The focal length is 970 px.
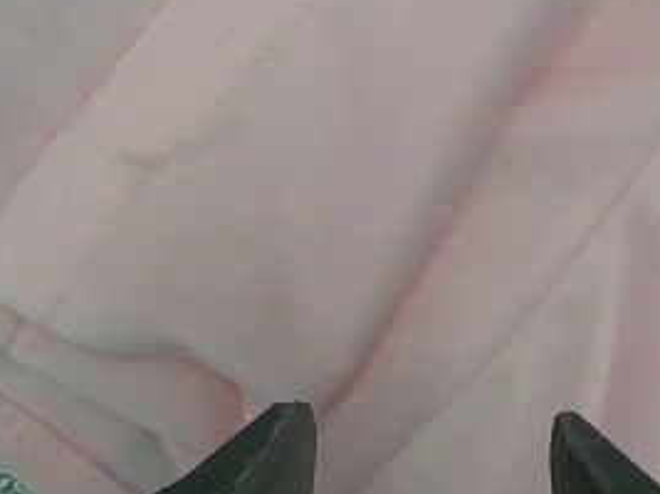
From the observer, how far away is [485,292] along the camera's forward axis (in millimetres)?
199

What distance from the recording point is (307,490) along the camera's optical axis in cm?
14.7

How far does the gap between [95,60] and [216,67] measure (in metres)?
0.023

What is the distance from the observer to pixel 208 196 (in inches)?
7.56

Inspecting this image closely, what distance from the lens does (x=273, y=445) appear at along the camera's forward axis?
12.3 cm

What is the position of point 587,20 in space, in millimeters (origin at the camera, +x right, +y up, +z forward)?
(51, 44, 189)

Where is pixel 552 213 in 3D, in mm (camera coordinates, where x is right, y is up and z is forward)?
(46, 7, 196)

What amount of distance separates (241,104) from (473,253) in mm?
54

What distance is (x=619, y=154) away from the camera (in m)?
0.193

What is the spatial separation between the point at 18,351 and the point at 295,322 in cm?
5.5

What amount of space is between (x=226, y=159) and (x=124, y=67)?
0.98 inches

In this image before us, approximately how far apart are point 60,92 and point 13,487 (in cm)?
8.2

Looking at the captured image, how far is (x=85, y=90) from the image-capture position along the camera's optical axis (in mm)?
191

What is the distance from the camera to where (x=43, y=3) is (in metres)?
0.187

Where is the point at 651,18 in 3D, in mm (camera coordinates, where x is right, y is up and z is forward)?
(63, 45, 189)

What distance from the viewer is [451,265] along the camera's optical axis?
19.8cm

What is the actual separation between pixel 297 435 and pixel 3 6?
0.327 ft

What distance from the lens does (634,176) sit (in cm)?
19.4
